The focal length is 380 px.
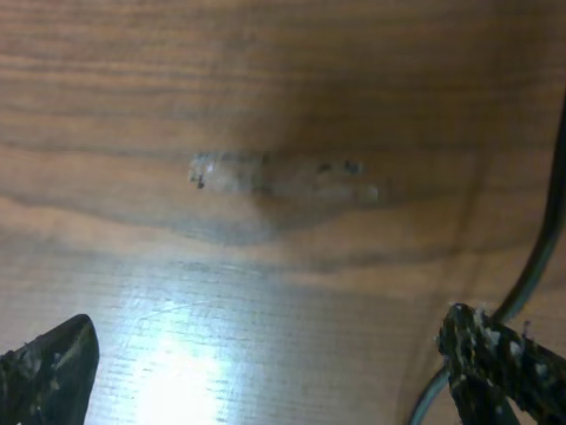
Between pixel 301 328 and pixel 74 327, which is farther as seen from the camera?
pixel 301 328

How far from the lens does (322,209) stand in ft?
0.55

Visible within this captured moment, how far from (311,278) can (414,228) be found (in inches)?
1.93

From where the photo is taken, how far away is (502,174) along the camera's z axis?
16.5cm

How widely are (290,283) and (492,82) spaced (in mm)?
120

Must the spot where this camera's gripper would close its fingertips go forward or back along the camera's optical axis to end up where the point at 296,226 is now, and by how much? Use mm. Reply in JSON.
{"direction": "forward", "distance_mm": 75}

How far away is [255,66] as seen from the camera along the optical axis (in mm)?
165

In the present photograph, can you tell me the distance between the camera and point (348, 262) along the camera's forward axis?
0.557 feet

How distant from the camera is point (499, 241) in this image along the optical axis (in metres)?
0.17

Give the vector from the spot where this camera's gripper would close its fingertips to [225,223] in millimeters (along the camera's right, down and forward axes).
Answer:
(-20, -29, 76)

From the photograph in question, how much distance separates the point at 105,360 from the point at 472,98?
202 millimetres

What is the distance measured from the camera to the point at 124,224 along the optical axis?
0.17 metres

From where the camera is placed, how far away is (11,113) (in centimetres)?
17.0

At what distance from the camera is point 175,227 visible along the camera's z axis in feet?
0.56

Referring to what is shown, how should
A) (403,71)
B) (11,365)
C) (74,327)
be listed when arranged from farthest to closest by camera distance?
(403,71), (74,327), (11,365)

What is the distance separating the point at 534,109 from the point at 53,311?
232mm

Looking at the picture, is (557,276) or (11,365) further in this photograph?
(557,276)

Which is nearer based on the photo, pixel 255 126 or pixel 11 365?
pixel 11 365

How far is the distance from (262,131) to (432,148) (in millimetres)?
72

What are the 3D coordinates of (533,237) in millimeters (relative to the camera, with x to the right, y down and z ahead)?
(105, 11, 166)

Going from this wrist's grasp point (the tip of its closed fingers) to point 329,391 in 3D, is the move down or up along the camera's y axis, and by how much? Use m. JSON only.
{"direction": "down", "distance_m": 0.046}

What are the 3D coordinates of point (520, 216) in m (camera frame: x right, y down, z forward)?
(0.099, 0.002, 0.165)

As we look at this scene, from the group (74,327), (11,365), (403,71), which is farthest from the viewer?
(403,71)

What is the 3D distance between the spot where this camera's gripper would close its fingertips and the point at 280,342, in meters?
0.08

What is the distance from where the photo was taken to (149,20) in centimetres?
16.5

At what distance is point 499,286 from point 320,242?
7.8 cm

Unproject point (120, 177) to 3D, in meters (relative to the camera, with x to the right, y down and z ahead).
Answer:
(-0.074, -0.016, 0.171)
